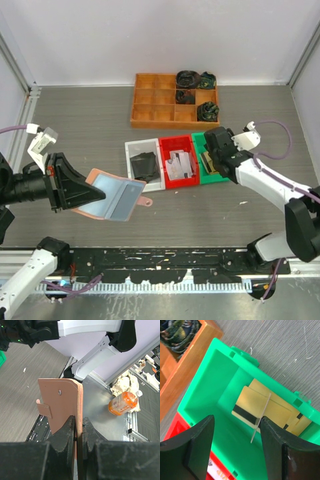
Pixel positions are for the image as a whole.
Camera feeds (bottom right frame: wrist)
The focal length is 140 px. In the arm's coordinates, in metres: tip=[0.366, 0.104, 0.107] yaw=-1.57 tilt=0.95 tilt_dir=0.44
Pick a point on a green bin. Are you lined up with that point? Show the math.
Green bin: at (209, 383)
Going straight down, the gripper lands at: (264, 411)
Error right in the image ≈ -0.068 m
Error up in the image ≈ 0.043 m
Image right, in the arm's axes = (cos(yaw), sin(yaw)) = (cos(-1.57), sin(-1.57)) = (0.001, -1.000)
Image up, in the arm's axes = (-sin(yaw), cos(yaw)) = (1.000, 0.001)
Move = error right × image right + error up × image up = -0.068 × (0.001, -1.000) + 0.043 × (1.000, 0.001) = (0.043, 0.068) m
New position = tip + move = (0.366, 0.104) + (0.043, 0.068) = (0.409, 0.172) m
Distance to move = √(0.043² + 0.068²) = 0.080 m
Lined up (within 0.02 m)? 0.080 ≥ 0.02, so no
